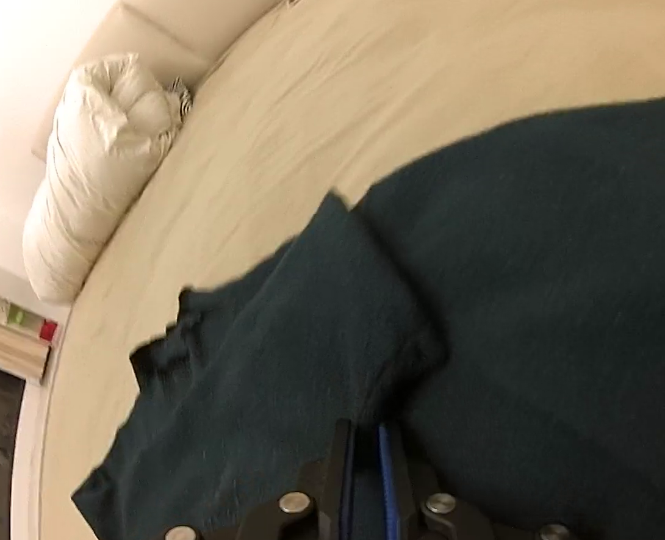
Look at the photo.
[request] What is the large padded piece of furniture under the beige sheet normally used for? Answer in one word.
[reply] Sleeping
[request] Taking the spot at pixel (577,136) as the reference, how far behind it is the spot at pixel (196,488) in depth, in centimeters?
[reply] 6.8 cm
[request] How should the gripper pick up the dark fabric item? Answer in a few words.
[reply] Pinch a fold and lift gently
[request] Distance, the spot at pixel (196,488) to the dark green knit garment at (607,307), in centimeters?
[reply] 21.4 cm
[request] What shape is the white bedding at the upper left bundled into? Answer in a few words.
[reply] A thick, rounded roll
